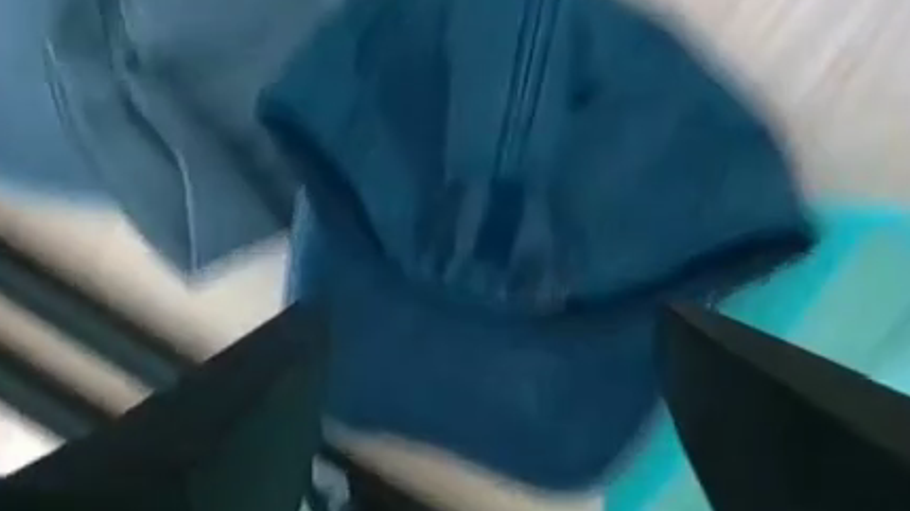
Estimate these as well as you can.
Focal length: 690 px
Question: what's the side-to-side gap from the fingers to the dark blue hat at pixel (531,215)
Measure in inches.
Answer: right by 1.5 in

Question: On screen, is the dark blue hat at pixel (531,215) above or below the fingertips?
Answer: above

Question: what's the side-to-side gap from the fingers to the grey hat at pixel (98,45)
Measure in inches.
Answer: left by 5.8 in

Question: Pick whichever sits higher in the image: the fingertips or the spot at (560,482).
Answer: the fingertips

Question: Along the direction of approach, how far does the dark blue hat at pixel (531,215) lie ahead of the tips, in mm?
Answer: 180 mm

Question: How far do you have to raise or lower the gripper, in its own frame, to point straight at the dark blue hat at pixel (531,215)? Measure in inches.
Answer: down by 2.0 in

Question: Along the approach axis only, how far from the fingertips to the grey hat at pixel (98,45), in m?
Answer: 0.198 m

